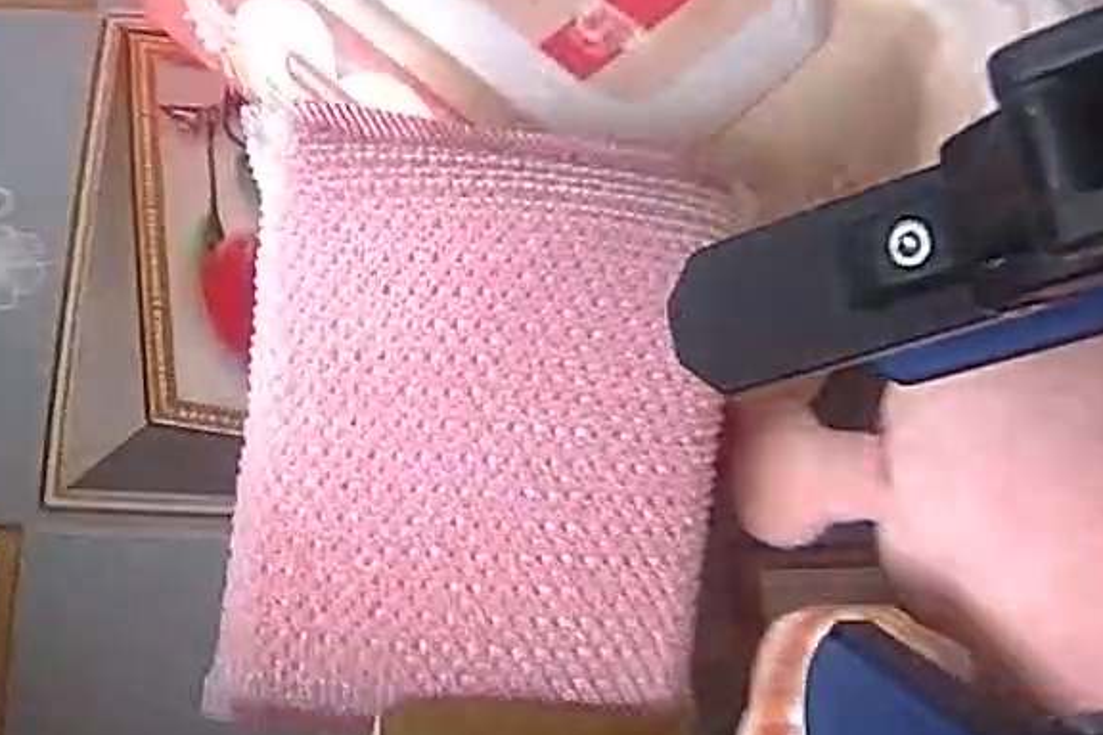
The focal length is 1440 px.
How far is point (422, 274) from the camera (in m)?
0.242
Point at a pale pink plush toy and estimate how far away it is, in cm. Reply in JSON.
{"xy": [1092, 508], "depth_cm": 22.2}
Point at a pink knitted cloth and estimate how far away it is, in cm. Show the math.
Position in the image: (473, 483)
Opposite edges: (448, 696), (505, 132)
Apparent size = √((505 - 448)² + (696 - 132)²) = 567 px
Real size ≈ 9.9 cm
Depth = focal length × real size / apparent size = 1440 × 9.9 / 567 = 25.1 cm
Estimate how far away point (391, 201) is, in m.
0.243
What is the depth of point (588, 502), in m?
0.240
